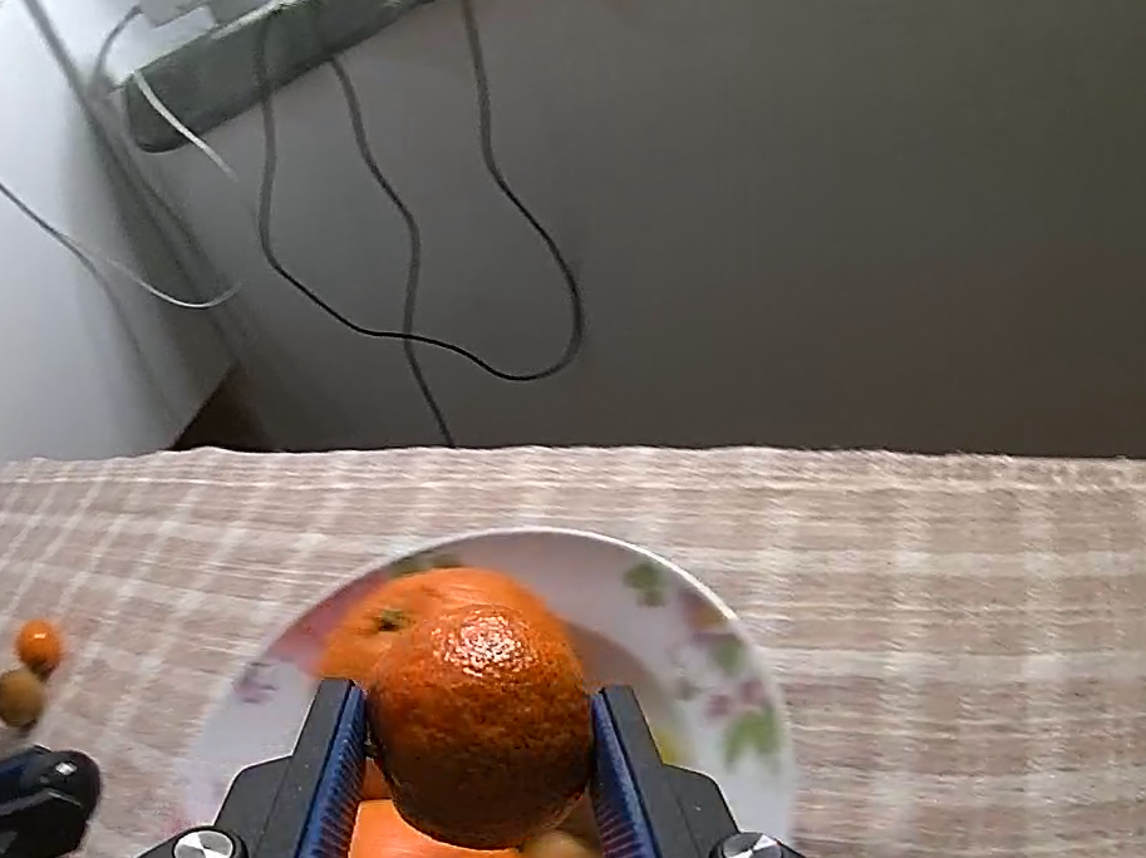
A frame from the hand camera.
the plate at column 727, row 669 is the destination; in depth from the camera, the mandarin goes farther
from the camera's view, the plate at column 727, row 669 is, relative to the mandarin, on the right.
